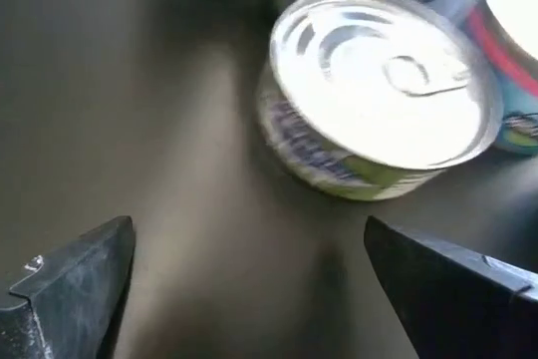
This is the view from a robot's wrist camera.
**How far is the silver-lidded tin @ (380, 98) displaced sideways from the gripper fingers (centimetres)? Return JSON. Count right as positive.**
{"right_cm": 4.5}

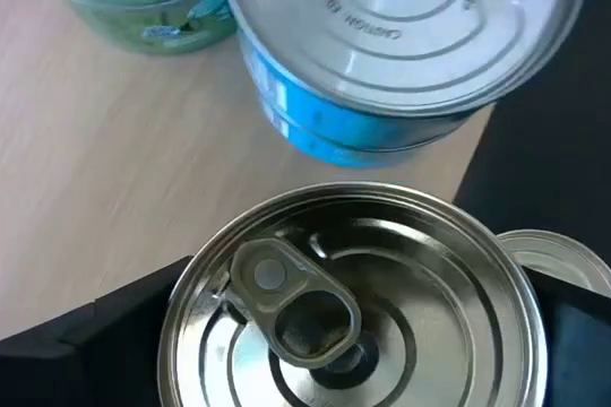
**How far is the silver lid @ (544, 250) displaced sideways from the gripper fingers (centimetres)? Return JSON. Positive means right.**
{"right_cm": 8.4}

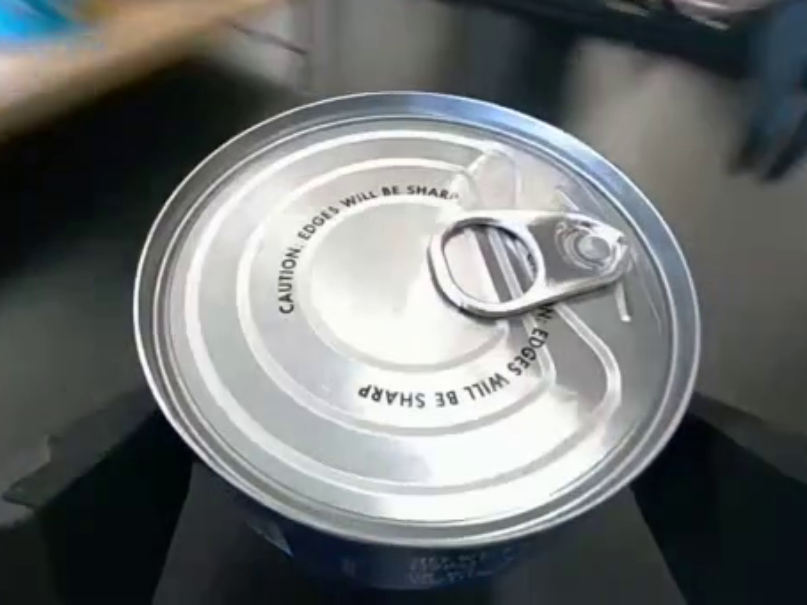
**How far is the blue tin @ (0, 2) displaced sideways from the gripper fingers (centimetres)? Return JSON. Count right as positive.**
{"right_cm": -15.9}

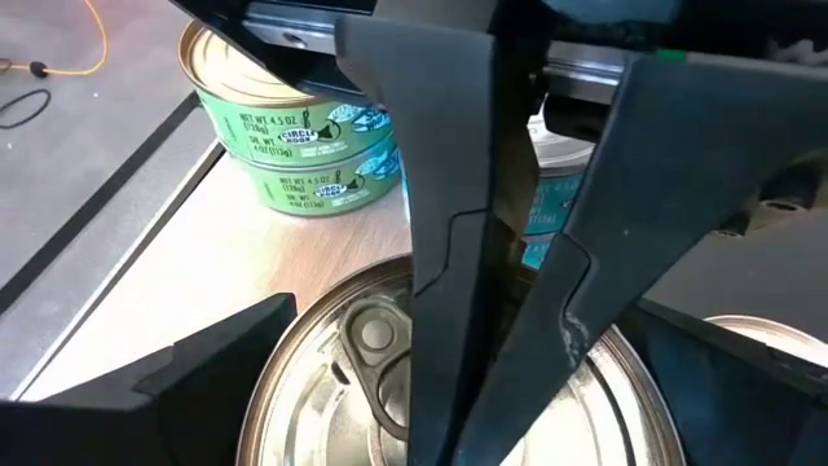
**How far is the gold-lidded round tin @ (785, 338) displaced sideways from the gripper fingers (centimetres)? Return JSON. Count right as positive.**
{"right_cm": 12.6}

